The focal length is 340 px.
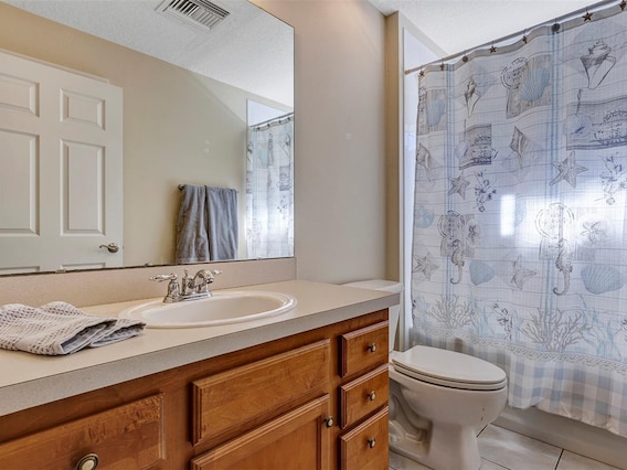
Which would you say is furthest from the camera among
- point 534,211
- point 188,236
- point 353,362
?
point 534,211

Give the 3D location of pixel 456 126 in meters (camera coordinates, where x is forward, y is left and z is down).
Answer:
(1.93, -0.82, -0.62)

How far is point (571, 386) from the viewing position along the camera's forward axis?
1.58m

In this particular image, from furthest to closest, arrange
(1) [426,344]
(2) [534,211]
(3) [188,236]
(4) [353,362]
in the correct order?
(1) [426,344] > (2) [534,211] > (3) [188,236] > (4) [353,362]

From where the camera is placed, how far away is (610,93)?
1451 millimetres

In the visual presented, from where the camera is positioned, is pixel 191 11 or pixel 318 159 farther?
pixel 318 159

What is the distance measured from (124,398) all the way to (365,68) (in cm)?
199

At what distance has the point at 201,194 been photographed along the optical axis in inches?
51.1

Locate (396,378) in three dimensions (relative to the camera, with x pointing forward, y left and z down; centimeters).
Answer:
(158, -39, 67)

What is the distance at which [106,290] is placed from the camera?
106cm

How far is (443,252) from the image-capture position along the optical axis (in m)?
1.93

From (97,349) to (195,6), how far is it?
122cm

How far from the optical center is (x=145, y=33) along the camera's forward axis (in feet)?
3.81

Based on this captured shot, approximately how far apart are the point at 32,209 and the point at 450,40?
8.11ft

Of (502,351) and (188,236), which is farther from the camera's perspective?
(502,351)

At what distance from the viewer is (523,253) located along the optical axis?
1.68 meters

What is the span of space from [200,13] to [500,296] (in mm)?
1858

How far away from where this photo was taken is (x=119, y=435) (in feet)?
1.96

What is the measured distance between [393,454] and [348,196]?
133 centimetres

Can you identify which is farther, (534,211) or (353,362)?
(534,211)

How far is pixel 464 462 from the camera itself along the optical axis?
1495 mm

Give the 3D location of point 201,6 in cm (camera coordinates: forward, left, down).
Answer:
(130, 41, -85)

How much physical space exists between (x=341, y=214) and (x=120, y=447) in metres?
1.41
